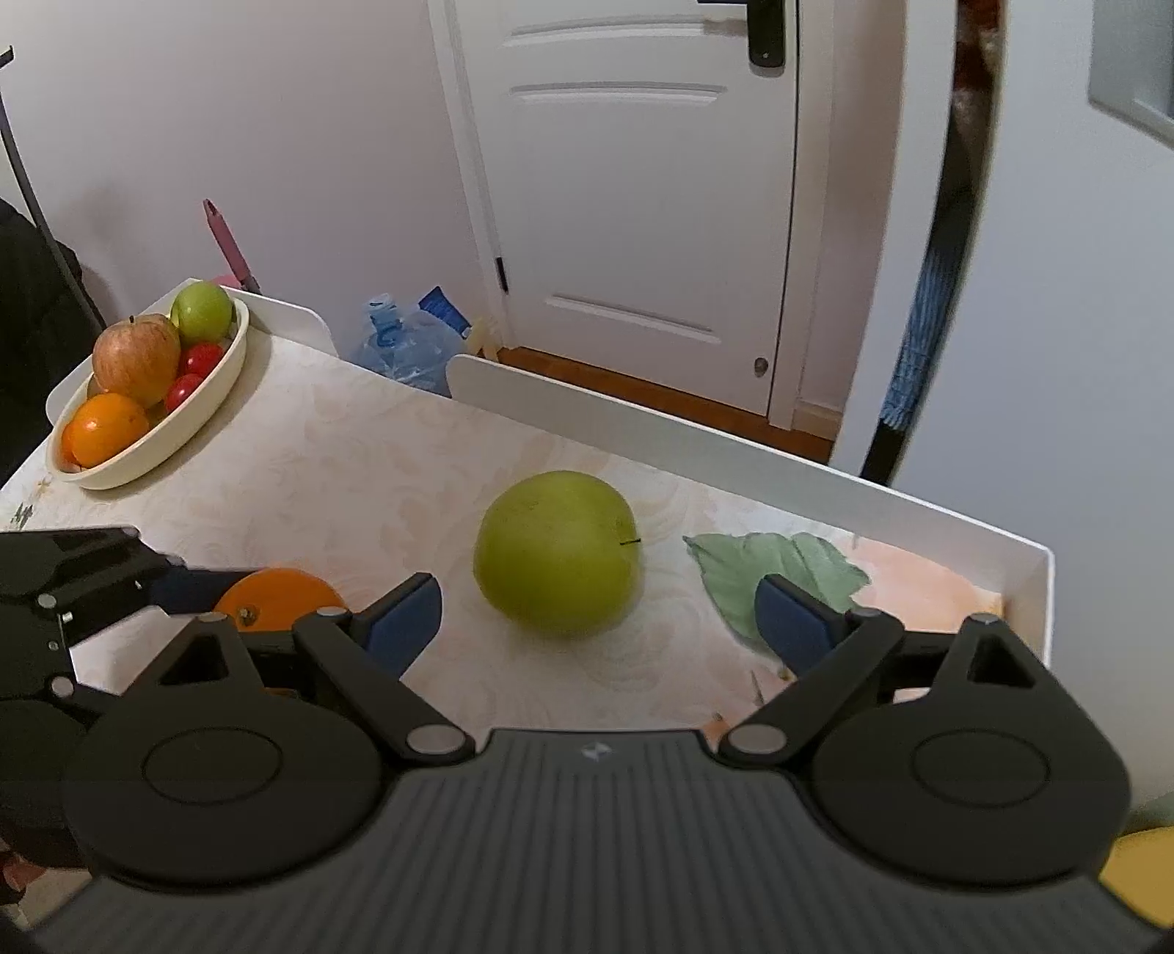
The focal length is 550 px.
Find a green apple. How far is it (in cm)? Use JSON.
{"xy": [556, 558], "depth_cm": 15.8}
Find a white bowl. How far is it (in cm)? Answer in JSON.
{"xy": [177, 428], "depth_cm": 26.0}
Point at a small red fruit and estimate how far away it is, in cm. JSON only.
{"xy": [189, 382], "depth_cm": 28.3}
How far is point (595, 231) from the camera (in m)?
1.200
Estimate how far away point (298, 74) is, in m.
0.759
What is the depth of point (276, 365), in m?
0.330
